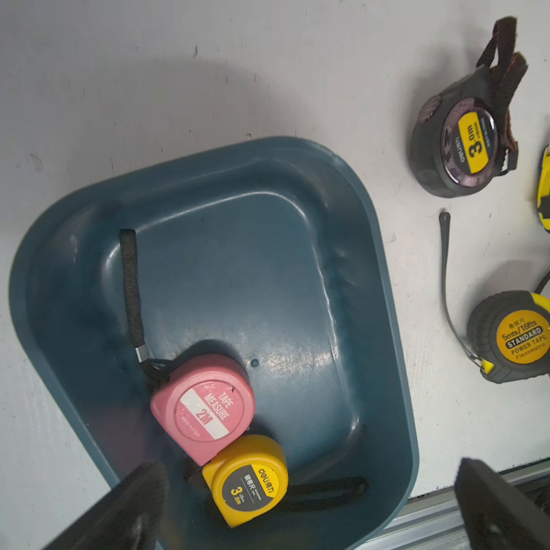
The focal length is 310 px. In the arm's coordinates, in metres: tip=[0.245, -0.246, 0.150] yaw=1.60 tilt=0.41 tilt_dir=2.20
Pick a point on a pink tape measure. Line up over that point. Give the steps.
Pink tape measure: at (202, 410)
Going straight down, the gripper lands at: (225, 320)
Error right in the image: about -0.021 m
Error up in the image: about -0.054 m
Image right, in the arm's axes = (cos(yaw), sin(yaw)) = (cos(1.60), sin(1.60)) = (-0.029, 1.000)
Image up, in the arm's axes = (-sin(yaw), cos(yaw)) = (-1.000, -0.029)
Move = error right * image right + error up * image up = -0.021 * (-0.029, 1.000) + (-0.054) * (-1.000, -0.029) = (0.055, -0.019) m
Goal = tip + move = (0.245, -0.246) + (0.055, -0.019) = (0.300, -0.265) m
Distance to move = sqrt(0.055^2 + (-0.019)^2) = 0.058 m
Lined up before moving (within 0.02 m)? 0.058 >= 0.02, so no
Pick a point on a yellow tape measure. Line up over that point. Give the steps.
Yellow tape measure: at (245, 478)
Going straight down, the gripper lands at: (225, 320)
Error right in the image: about 0.006 m
Error up in the image: about -0.109 m
Image right, in the arm's axes = (cos(yaw), sin(yaw)) = (cos(1.60), sin(1.60)) = (-0.029, 1.000)
Image up, in the arm's axes = (-sin(yaw), cos(yaw)) = (-1.000, -0.029)
Move = error right * image right + error up * image up = 0.006 * (-0.029, 1.000) + (-0.109) * (-1.000, -0.029) = (0.109, 0.009) m
Goal = tip + move = (0.245, -0.246) + (0.109, 0.009) = (0.354, -0.237) m
Distance to move = sqrt(0.109^2 + 0.009^2) = 0.109 m
Lined up before moving (within 0.02 m)? 0.109 >= 0.02, so no
